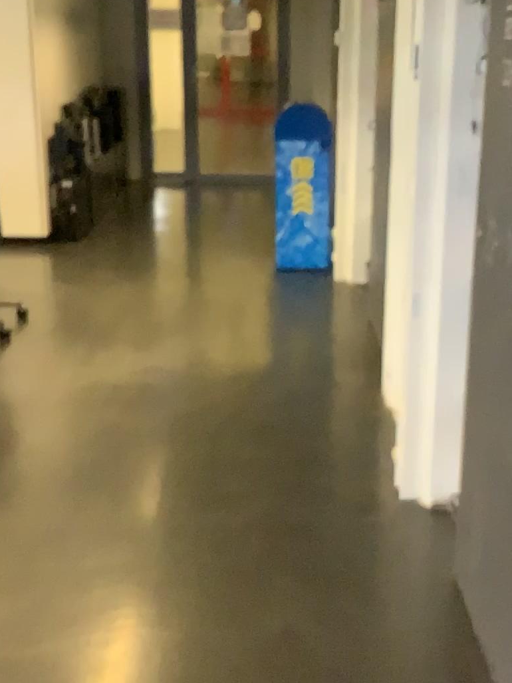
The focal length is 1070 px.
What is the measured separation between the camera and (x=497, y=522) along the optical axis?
2.59 metres

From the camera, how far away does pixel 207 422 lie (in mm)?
4346

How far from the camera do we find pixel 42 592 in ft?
10.2

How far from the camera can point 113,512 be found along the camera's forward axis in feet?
11.8

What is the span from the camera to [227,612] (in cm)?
300

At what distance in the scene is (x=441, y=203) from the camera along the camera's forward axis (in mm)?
3233

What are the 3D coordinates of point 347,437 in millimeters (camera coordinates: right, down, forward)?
(363, 381, 4244)

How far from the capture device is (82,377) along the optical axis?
4.77m

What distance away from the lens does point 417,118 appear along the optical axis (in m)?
3.33

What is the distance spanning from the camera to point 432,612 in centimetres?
298

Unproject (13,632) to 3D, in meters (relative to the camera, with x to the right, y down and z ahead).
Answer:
(-0.64, 0.77, 2.92)
